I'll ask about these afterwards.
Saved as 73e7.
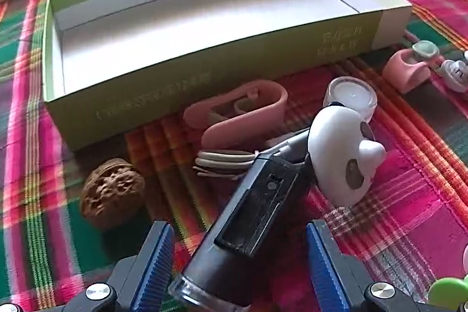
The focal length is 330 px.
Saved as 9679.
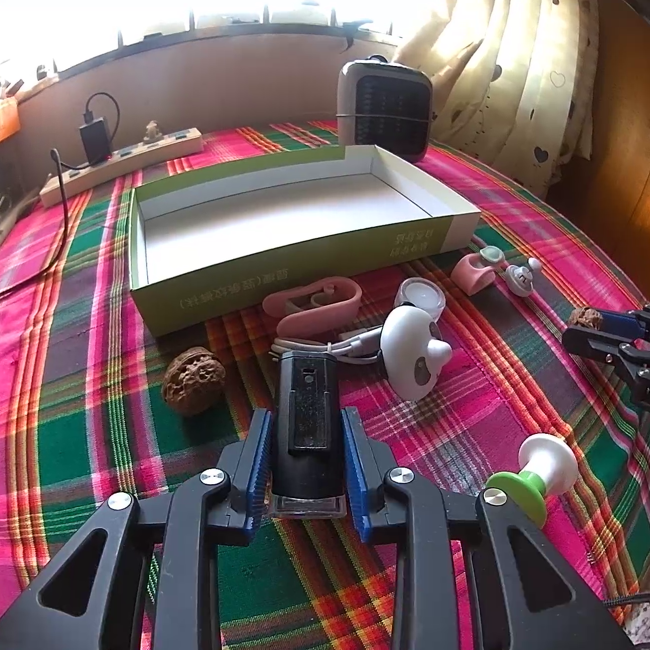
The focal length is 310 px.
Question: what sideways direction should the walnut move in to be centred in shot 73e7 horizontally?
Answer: right

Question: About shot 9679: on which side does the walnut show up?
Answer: left

